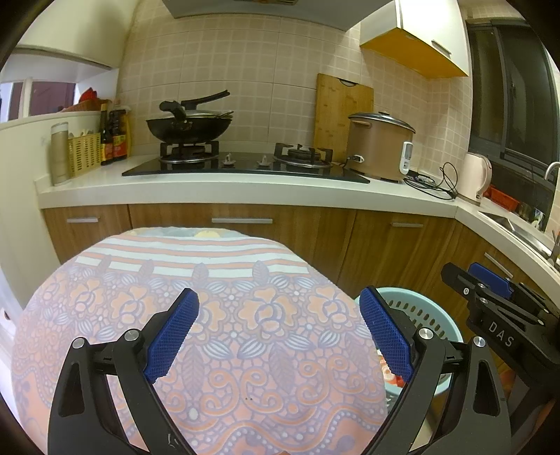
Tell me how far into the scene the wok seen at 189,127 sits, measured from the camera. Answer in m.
Around 0.542 metres.
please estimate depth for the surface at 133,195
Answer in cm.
Around 42.0 centimetres.
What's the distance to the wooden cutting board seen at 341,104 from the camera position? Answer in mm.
Around 896 millimetres.
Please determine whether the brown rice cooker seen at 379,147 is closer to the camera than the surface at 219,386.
Nope.
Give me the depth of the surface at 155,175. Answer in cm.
Around 47.4 centimetres.
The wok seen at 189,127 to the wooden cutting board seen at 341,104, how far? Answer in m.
Around 0.740 metres.
